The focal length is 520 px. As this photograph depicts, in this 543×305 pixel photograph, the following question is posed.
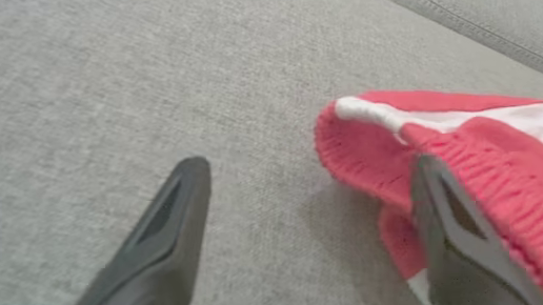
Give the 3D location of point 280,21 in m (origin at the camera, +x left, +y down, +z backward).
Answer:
(-0.004, -0.058, -0.228)

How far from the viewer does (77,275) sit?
11.7 centimetres

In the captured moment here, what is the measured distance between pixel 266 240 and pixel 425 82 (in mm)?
137

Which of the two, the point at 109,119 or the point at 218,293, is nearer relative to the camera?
the point at 218,293

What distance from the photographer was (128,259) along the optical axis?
0.080m

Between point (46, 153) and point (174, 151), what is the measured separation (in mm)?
33

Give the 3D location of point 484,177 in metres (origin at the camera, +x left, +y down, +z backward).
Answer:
(-0.055, 0.006, -0.129)

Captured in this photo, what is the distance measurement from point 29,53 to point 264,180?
7.9cm

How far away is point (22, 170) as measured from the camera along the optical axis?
128 mm

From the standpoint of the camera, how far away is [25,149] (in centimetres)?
13.2

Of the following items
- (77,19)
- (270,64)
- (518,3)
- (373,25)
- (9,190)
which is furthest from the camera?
(518,3)

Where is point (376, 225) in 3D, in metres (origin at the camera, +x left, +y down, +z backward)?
(-0.033, 0.023, -0.160)

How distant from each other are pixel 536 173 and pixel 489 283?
7.4 centimetres

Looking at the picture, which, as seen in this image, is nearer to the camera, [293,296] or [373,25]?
[293,296]

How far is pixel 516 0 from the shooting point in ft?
1.765

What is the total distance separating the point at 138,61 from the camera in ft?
0.561

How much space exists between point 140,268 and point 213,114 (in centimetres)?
9.3

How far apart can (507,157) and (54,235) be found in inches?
4.55

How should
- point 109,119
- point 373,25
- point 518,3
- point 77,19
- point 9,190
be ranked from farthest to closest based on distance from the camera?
point 518,3, point 373,25, point 77,19, point 109,119, point 9,190

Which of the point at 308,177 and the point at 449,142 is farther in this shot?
the point at 308,177

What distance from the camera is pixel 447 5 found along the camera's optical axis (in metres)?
0.497

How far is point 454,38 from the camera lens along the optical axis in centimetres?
31.6

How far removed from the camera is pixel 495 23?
0.507m
